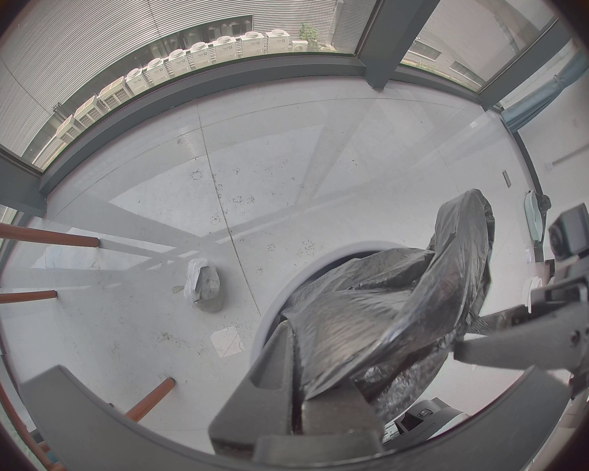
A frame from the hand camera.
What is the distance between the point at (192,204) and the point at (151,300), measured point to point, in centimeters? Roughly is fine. 25 centimeters
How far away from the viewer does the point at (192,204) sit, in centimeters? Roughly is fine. 36 centimeters
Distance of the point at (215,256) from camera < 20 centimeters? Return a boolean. false
